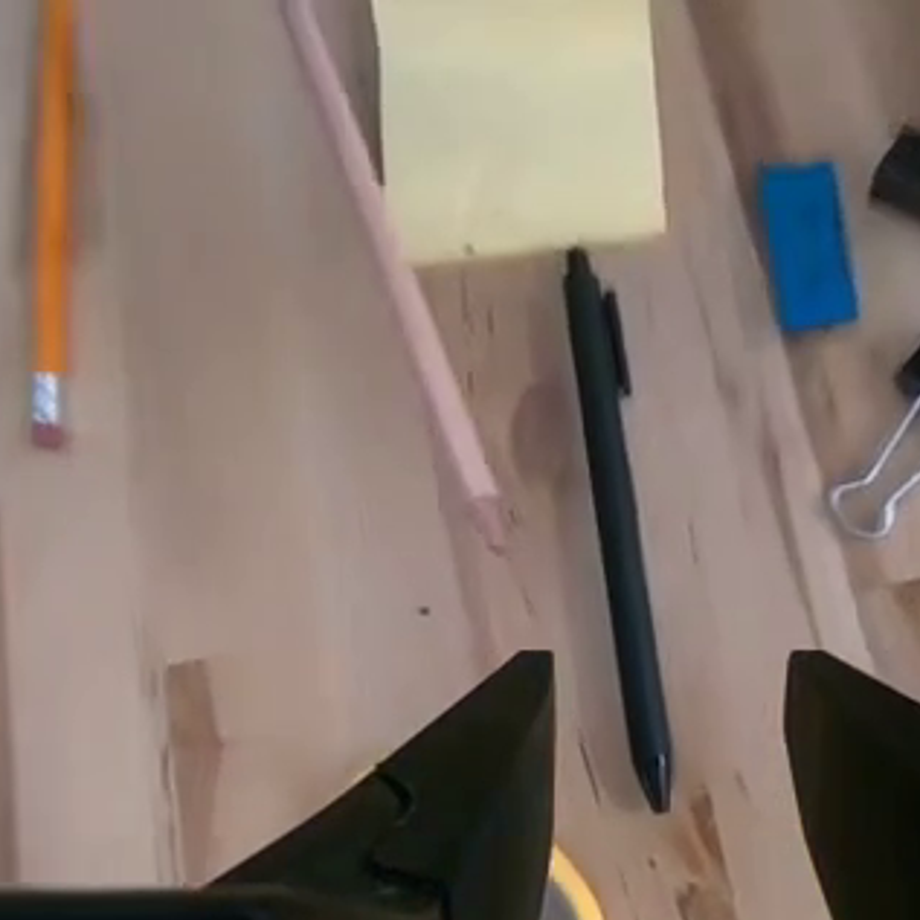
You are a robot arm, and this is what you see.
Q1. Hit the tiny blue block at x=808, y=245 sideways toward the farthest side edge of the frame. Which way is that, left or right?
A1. Left

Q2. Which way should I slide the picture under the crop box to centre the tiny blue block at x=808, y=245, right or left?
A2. Left

